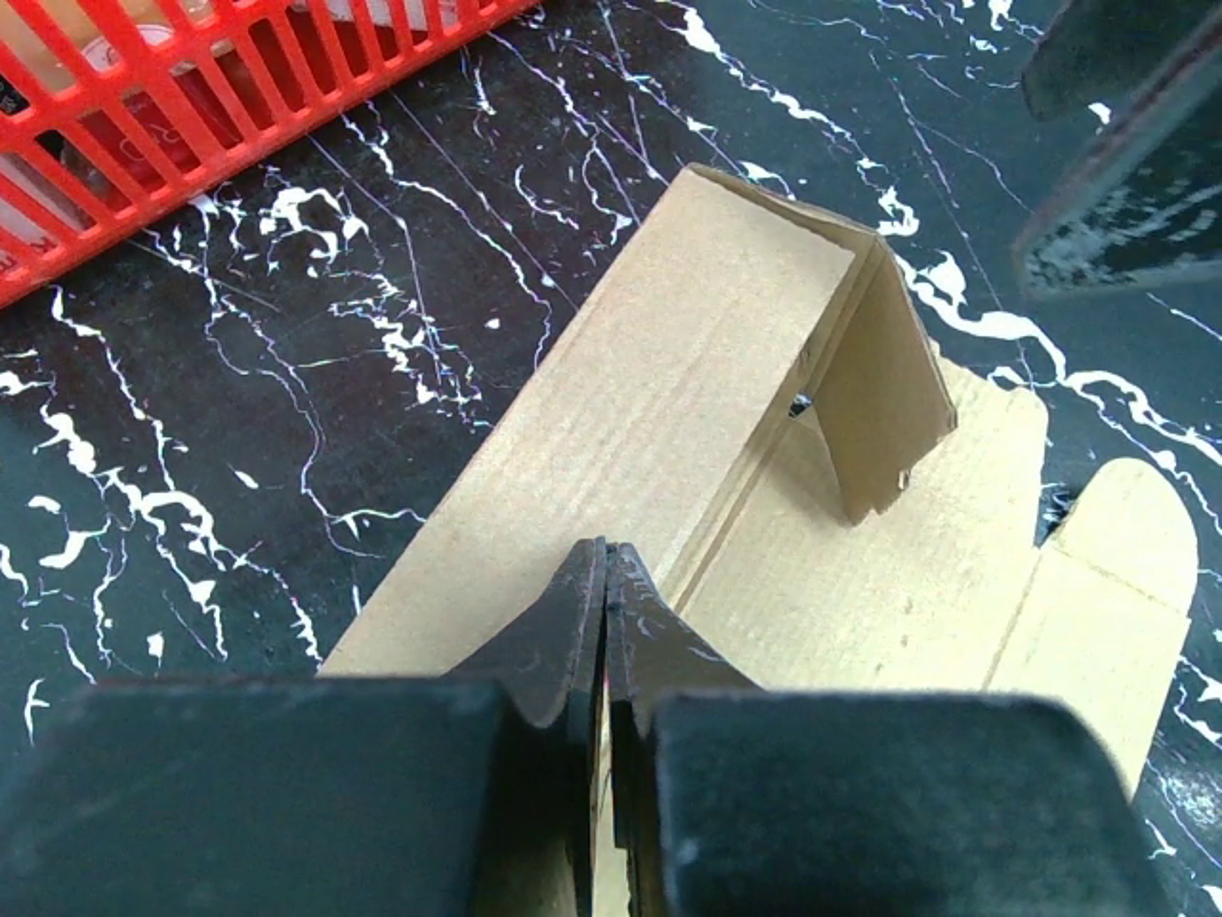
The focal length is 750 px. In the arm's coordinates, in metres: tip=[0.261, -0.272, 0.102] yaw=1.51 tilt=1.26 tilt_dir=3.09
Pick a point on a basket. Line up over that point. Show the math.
Basket: pixel (138, 104)
Where the gripper would land: (609, 640)
Offset right in the image ≈ -0.166 m
Offset up in the image ≈ 0.174 m
Image right, in the arm's axes = (cos(yaw), sin(yaw)) = (cos(1.51), sin(1.51)) = (0.061, 0.998)
Image up, in the arm's axes = (-sin(yaw), cos(yaw)) = (-0.998, 0.061)
Move = offset right × image right + offset up × image up = -0.166 × (0.061, 0.998) + 0.174 × (-0.998, 0.061) = (-0.184, -0.155) m
Target = tip + move = (0.261, -0.272) + (-0.184, -0.155) = (0.077, -0.427) m
Distance to move = √((-0.184)² + (-0.155)²) = 0.241 m
Lined up to begin with (within 0.02 m)? 0.241 ≥ 0.02, so no
